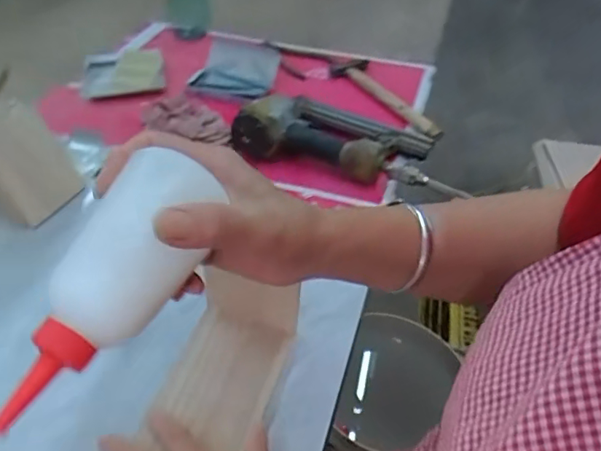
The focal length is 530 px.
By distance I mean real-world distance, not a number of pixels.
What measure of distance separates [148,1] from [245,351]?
34.09 inches

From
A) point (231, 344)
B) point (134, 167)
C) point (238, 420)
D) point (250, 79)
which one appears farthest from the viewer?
point (250, 79)

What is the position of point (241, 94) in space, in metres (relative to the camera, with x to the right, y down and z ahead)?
(-0.094, -0.208, 0.848)

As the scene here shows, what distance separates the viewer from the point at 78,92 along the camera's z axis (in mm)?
854

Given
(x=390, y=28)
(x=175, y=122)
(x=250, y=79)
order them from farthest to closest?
1. (x=390, y=28)
2. (x=250, y=79)
3. (x=175, y=122)

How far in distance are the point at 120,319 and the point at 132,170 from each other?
0.252ft

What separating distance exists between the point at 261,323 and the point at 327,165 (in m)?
0.26

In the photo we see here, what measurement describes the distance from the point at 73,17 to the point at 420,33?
735mm

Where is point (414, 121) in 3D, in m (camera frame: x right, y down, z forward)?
(0.165, -0.151, 0.794)

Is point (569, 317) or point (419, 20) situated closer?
point (569, 317)

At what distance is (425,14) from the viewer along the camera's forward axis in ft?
3.94

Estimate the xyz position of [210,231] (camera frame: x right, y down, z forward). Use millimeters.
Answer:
(-44, 3, 257)

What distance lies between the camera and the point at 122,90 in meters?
0.83

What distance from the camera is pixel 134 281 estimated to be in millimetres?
249

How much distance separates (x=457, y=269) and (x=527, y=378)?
131mm

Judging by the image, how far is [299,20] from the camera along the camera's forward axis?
1.06m

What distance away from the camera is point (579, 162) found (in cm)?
85.3

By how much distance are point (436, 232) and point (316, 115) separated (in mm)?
431

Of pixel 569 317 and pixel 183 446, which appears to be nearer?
pixel 569 317

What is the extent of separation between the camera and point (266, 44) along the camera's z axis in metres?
0.97

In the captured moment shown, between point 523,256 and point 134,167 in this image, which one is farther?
point 523,256

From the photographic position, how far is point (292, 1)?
1.07 meters

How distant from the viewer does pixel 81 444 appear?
400 mm
